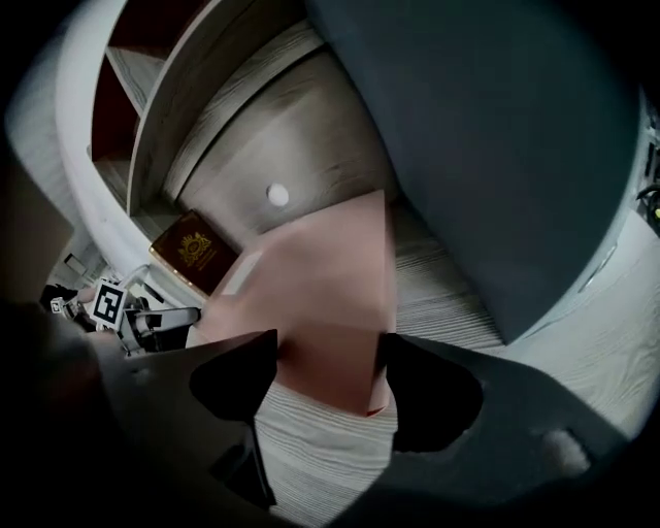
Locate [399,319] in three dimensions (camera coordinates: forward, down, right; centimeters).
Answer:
(13.1, 5.7, 6.5)

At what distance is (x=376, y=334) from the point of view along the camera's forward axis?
0.076m

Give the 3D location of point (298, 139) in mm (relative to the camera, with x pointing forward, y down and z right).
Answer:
(219, -195, -51)

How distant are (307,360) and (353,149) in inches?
10.99

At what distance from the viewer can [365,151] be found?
0.219 meters

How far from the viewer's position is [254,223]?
362 mm

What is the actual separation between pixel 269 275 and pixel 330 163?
213 millimetres

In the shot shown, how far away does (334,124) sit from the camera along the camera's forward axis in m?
0.196

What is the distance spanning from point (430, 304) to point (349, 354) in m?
0.097

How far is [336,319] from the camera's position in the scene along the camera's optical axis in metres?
0.093

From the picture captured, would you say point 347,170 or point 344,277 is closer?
point 344,277

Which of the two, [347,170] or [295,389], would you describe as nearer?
[295,389]

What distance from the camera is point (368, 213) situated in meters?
0.143

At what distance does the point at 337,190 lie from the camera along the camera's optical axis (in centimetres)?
27.5

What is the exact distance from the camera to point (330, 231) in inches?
5.81

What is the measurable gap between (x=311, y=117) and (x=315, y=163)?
0.077 m

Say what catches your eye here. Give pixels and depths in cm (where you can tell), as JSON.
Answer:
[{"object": "dark teal book", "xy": [496, 135]}, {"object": "pink cover", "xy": [331, 277], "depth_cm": 11.2}]

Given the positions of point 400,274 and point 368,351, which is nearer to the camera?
point 368,351
